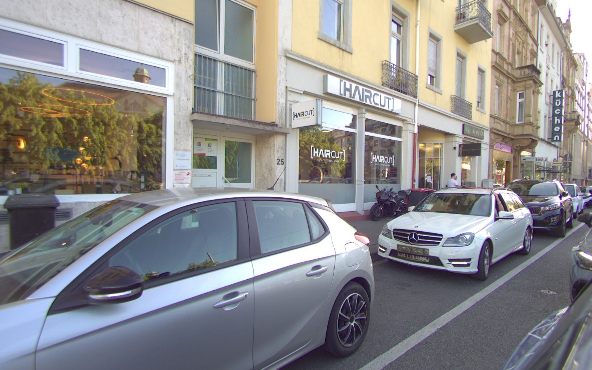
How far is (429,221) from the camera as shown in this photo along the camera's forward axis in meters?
5.23

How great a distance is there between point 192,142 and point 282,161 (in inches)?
95.6

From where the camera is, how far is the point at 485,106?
1748 cm

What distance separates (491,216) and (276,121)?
4.97 metres

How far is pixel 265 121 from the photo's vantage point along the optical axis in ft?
25.5

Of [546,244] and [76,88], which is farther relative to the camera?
[546,244]

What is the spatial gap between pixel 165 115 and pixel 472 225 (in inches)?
232

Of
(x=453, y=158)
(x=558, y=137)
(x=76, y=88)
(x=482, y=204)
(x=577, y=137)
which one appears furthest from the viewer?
(x=577, y=137)

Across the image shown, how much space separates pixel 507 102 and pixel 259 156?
64.4 ft

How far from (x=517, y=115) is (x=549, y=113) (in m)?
12.0

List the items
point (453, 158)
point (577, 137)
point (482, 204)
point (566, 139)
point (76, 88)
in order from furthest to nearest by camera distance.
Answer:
point (577, 137) > point (566, 139) > point (453, 158) > point (482, 204) > point (76, 88)

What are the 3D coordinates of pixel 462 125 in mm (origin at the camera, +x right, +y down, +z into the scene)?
(8613, -2742, 15421)

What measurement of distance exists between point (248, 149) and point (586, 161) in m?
61.4

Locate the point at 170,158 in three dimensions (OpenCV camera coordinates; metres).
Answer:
(-2.40, -0.44, 6.02)

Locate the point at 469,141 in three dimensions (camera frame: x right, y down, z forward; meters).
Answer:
(9.61, -2.11, 16.58)

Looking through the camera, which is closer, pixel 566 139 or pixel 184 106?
pixel 184 106

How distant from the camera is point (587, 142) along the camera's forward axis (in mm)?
47769

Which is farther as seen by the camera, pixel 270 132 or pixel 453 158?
pixel 453 158

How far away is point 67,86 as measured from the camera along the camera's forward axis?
5.68 meters

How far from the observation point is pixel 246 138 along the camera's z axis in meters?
8.17

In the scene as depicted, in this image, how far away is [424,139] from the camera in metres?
15.4

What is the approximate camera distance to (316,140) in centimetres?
1592

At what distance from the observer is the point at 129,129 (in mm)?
8924
